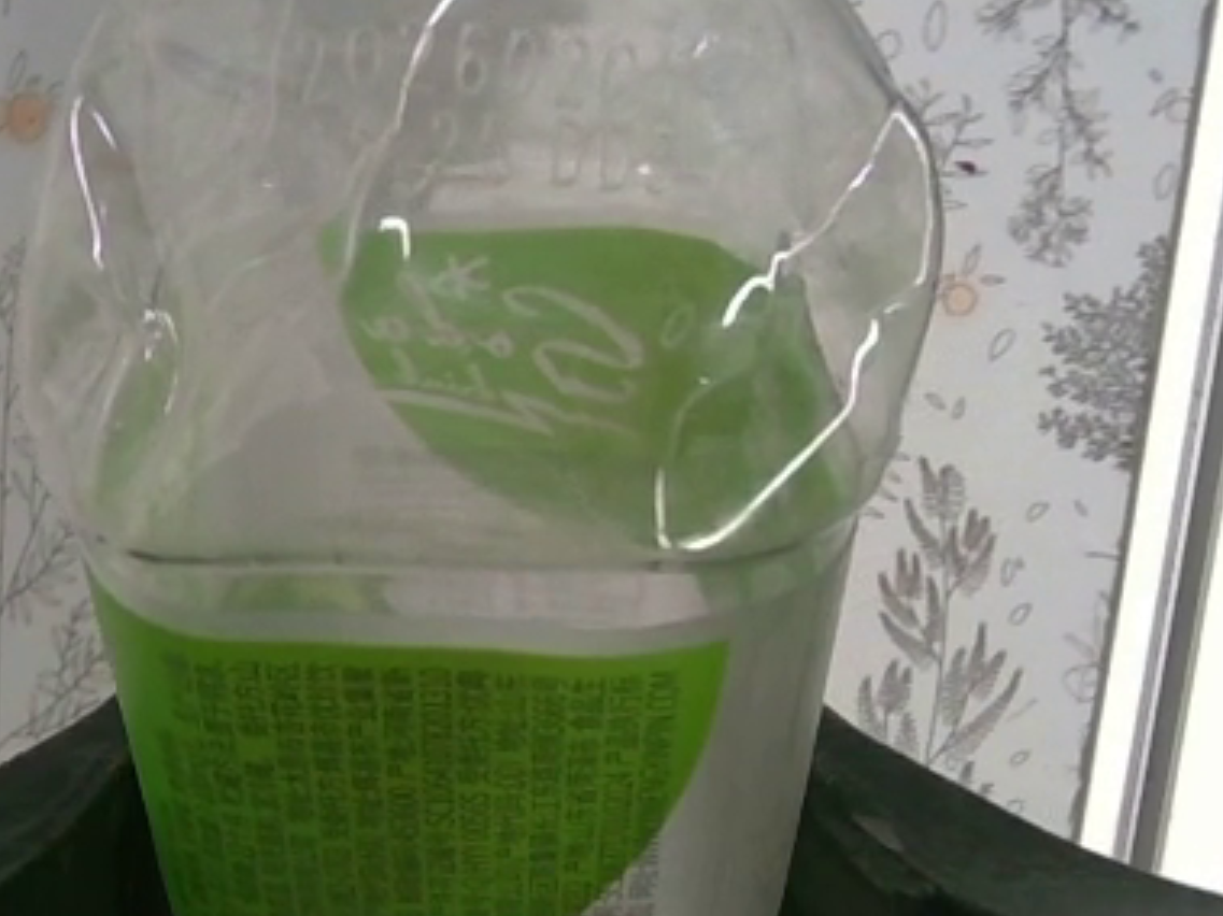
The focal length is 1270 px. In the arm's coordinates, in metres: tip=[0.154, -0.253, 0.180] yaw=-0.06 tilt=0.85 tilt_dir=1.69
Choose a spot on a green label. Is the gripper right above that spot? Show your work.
Green label: at (382, 817)
Where the gripper would land: (475, 648)
Offset right in the image ≈ 0.009 m, after correcting for the viewing angle (in raw pixels, the point is left of the landing spot)
Offset up in the image ≈ 0.001 m
Image right, in the arm's axes = (cos(yaw), sin(yaw)) = (cos(-0.06), sin(-0.06)) = (0.998, -0.060)
Image up, in the arm's axes = (-sin(yaw), cos(yaw)) = (0.060, 0.998)
Move = offset right · image right + offset up · image up = 0.009 · (0.998, -0.060) + 0.001 · (0.060, 0.998) = (0.009, 0.000) m
New position = tip + move = (0.154, -0.253) + (0.009, 0.000) = (0.163, -0.253) m
Distance to move = √(0.009² + 0.000²) = 0.009 m
Lined up (within 0.02 m)? 0.009 < 0.02, so yes
